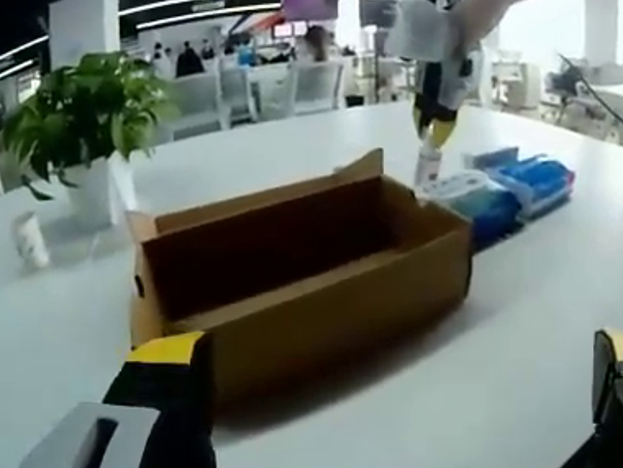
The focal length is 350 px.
Operator: Pick the farther one: pixel [136, 28] or pixel [505, 381].
1. pixel [136, 28]
2. pixel [505, 381]
Robot: 1
Operator: Measure the straight-line distance from pixel [413, 33] to pixel [136, 28].
1. 3.84 m
2. 7.37 m
Robot: 2
Operator: How much extra depth does pixel [233, 97] have over pixel [312, 76]?
1. 1.26 m
2. 0.70 m
3. 2.26 m
4. 0.39 m
Robot: 2
Operator: closest to cam between pixel [617, 56] and pixel [413, 33]?
1. pixel [413, 33]
2. pixel [617, 56]
Robot: 1
Operator: Tell me the distance from the camera to pixel [451, 237].
1. 0.56 m
2. 0.27 m
3. 0.13 m
4. 0.06 m
Robot: 2
Operator: Next, the distance between pixel [617, 56] and pixel [233, 97].
1. 1.66 m
2. 4.93 m
3. 2.87 m
4. 8.50 m
Robot: 2
